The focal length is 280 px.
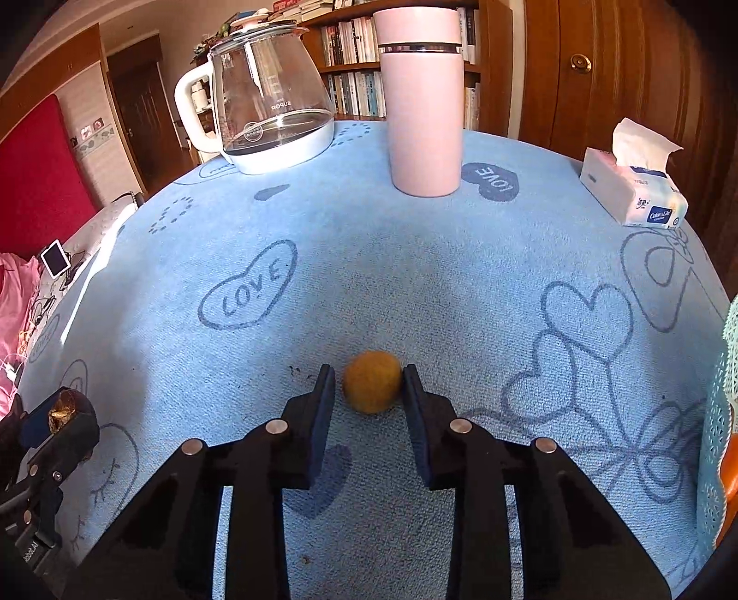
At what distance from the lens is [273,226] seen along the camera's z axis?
216 millimetres

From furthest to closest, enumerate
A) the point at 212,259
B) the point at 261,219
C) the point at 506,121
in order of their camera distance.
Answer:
the point at 506,121 > the point at 261,219 > the point at 212,259

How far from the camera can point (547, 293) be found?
0.15 meters

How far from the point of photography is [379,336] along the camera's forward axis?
0.480 feet

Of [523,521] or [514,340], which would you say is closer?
[523,521]

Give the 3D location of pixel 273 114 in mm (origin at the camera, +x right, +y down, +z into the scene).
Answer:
(-103, -209, 253)

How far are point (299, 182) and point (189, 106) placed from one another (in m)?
0.22

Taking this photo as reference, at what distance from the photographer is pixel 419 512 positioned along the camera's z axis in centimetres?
9.1

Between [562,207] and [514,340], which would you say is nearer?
[514,340]

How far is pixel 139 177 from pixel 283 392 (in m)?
3.94

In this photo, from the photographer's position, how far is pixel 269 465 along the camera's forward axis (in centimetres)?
6.3

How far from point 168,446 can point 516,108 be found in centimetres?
120.0

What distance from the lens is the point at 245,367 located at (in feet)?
0.47

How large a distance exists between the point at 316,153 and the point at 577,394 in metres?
0.35

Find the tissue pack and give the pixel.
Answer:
[634,194]

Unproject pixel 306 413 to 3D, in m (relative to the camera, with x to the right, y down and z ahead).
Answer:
(-0.020, 0.037, 0.088)

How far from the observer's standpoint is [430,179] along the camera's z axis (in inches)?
8.52

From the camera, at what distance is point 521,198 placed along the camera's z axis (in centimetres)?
21.5
